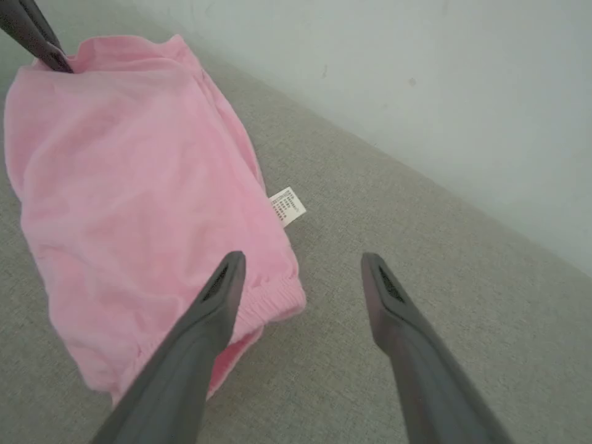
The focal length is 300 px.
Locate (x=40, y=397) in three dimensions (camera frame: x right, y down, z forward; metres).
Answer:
(-0.134, 0.092, 0.156)

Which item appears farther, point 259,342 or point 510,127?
point 510,127

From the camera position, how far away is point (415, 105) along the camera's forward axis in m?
0.429

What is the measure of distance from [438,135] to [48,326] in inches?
18.76

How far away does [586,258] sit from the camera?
0.430 metres

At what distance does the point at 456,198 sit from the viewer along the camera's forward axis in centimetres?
35.2

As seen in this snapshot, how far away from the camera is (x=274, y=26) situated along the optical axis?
469 mm

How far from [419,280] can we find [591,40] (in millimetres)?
305

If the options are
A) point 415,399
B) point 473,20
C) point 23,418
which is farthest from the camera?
point 473,20

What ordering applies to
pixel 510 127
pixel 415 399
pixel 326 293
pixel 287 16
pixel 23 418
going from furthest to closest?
pixel 287 16, pixel 510 127, pixel 326 293, pixel 23 418, pixel 415 399

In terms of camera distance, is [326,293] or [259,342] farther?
[326,293]

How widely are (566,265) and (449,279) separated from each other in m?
0.192

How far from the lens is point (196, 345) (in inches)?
2.82

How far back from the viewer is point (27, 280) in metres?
0.181

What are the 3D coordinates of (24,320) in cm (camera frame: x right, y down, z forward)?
(-15.4, 5.6, 17.1)

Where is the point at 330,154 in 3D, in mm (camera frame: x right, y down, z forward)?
(38, -74, 334)

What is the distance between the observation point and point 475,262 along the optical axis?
0.290 meters

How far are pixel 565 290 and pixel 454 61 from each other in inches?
11.47

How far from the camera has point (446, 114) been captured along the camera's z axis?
1.352 ft

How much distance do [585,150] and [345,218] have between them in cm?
32.6

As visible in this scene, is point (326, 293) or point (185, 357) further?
point (326, 293)

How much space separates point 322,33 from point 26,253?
0.432m

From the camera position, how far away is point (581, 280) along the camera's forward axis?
328 mm
